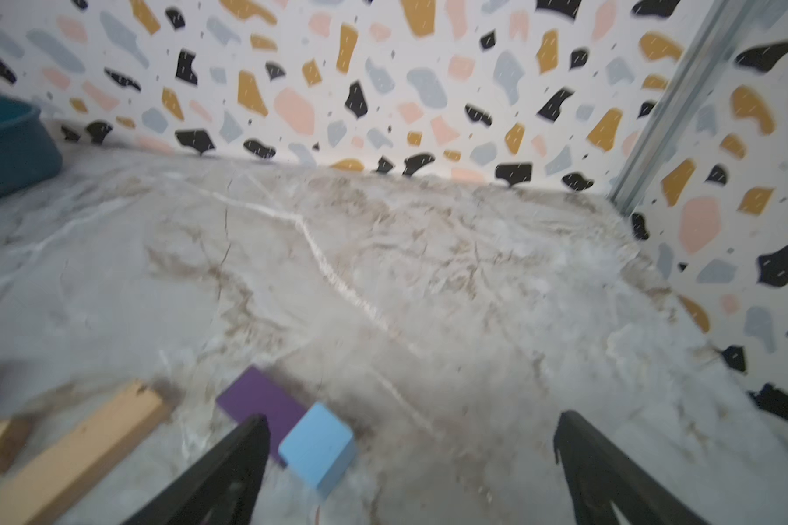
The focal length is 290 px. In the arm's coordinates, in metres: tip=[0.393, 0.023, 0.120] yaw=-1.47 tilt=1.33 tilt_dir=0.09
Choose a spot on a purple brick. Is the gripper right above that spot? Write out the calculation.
Purple brick: pixel (255, 395)
Where the gripper would land: (405, 514)
Gap right in the image ~ -0.099 m
Gap up in the image ~ 0.052 m
Image right, in the arm's axes = (cos(yaw), sin(yaw)) = (cos(-1.47), sin(-1.47)) = (0.101, -0.995)
Image up, in the arm's axes = (-sin(yaw), cos(yaw)) = (0.995, 0.101)
Move = gap right * image right + gap up * image up = -0.099 * (0.101, -0.995) + 0.052 * (0.995, 0.101) = (0.042, 0.104) m
Goal = tip + move = (0.393, 0.023) + (0.042, 0.104) = (0.435, 0.127) m
Distance to move = sqrt(0.042**2 + 0.104**2) = 0.112 m
Lined up (within 0.02 m)? 0.112 >= 0.02, so no
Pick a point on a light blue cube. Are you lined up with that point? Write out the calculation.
Light blue cube: pixel (318, 443)
Where the gripper would land: (405, 514)
Gap right in the image ~ -0.049 m
Gap up in the image ~ 0.022 m
Image right, in the arm's axes = (cos(yaw), sin(yaw)) = (cos(-1.47), sin(-1.47)) = (0.101, -0.995)
Image up, in the arm's axes = (-sin(yaw), cos(yaw)) = (0.995, 0.101)
Move = gap right * image right + gap up * image up = -0.049 * (0.101, -0.995) + 0.022 * (0.995, 0.101) = (0.017, 0.051) m
Goal = tip + move = (0.393, 0.023) + (0.017, 0.051) = (0.410, 0.074) m
Distance to move = sqrt(0.017**2 + 0.051**2) = 0.054 m
Lined up (within 0.02 m)? 0.054 >= 0.02, so no
